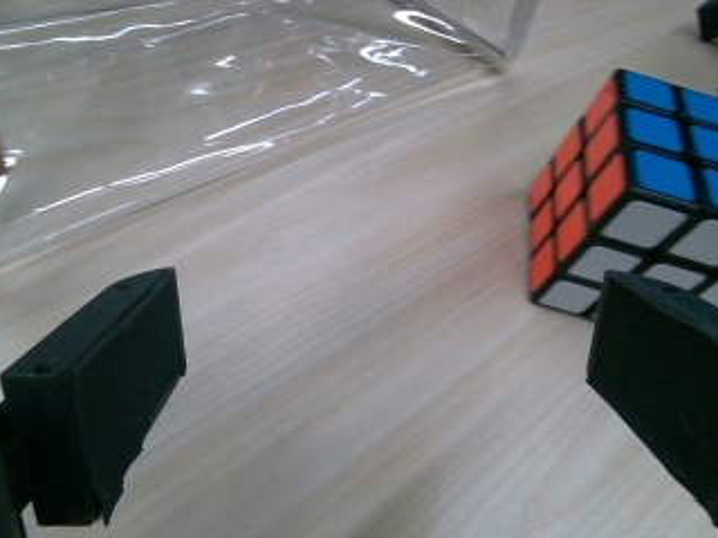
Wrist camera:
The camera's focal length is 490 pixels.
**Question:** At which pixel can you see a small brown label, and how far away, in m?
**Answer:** I don't see any small brown label in this image.

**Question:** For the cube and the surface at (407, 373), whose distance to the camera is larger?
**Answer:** The surface at (407, 373) is further away.

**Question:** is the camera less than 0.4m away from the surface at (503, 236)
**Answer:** yes

